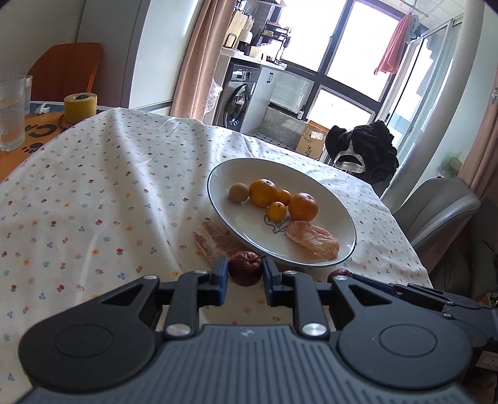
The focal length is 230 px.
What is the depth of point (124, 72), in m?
0.76
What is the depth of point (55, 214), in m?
0.20
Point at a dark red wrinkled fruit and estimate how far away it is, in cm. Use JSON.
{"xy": [245, 267], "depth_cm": 13.0}
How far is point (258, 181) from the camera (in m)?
0.31
